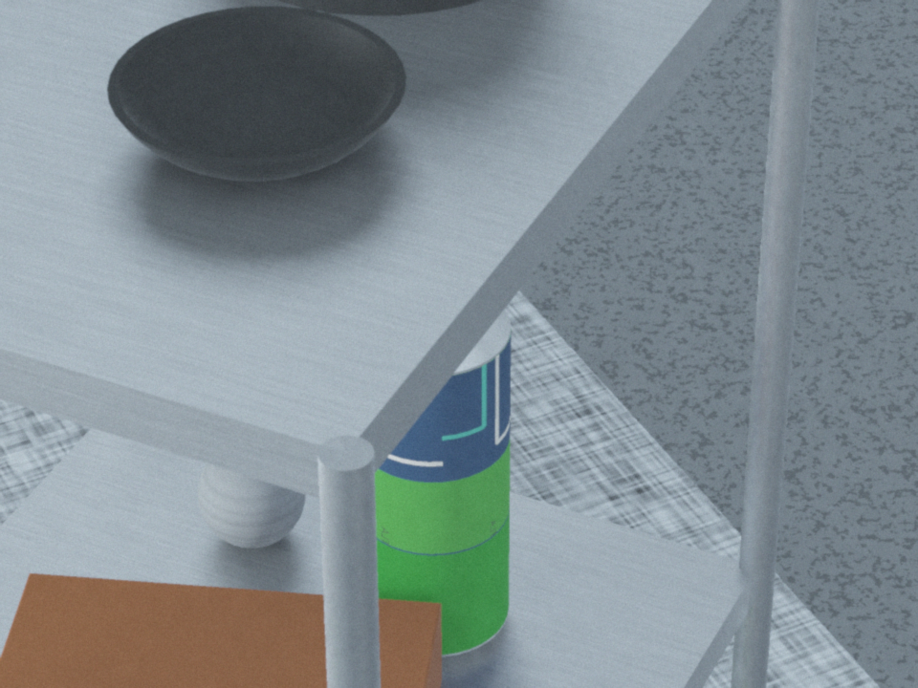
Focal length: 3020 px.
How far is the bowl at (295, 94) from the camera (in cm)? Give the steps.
Real span ≈ 7.9 cm
Edges: (108, 94), (403, 94)
Apparent span = 403 - 108 = 295 px
Depth = focal length * real span / apparent span = 3020 * 7.9 / 295 = 80.9 cm
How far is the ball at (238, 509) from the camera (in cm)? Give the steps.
Real span ≈ 3.7 cm
Edges: (198, 497), (294, 527)
Apparent span = sqrt((294 - 198)^2 + (527 - 497)^2) = 101 px
Depth = focal length * real span / apparent span = 3020 * 3.7 / 101 = 110.6 cm
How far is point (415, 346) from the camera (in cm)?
74.9
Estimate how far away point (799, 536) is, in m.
2.659
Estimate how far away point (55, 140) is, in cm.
82.5
